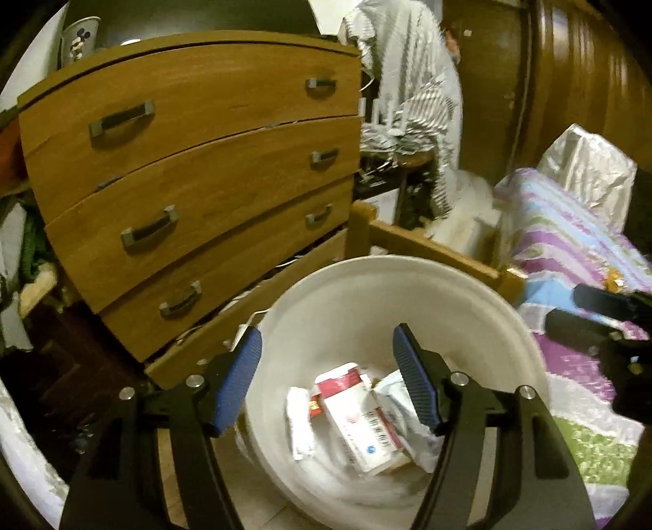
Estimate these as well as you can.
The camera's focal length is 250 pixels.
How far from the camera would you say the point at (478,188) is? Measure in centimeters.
187.1 cm
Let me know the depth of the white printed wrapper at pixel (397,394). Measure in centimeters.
25.6 cm
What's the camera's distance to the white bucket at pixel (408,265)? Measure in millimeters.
249 mm
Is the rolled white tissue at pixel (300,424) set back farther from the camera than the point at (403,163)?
no
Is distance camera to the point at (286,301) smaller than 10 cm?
no
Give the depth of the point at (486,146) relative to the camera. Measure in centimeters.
191.7 cm
